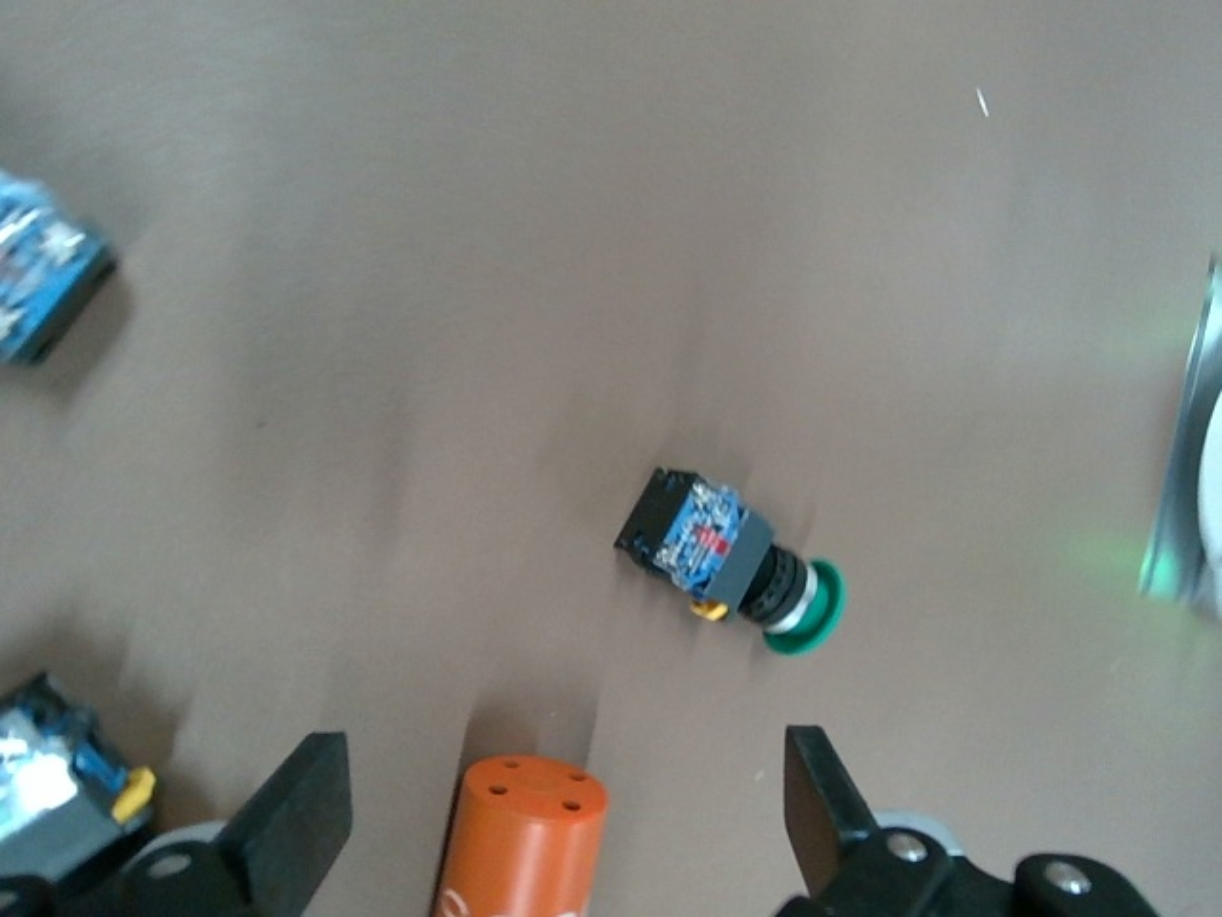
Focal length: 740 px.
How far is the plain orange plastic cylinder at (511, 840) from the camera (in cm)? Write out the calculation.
Actual size ≈ 4.5 cm
Edges: (448, 828), (596, 858)
Size in the image = √((596 - 448)² + (858 - 828)²) = 151 px
Distance from the camera = focal length · actual size / size in the image = 740 · 4.5 / 151 = 22.1 cm
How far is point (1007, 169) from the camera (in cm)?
33.4
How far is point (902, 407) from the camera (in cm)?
31.3
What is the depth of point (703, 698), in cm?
27.7
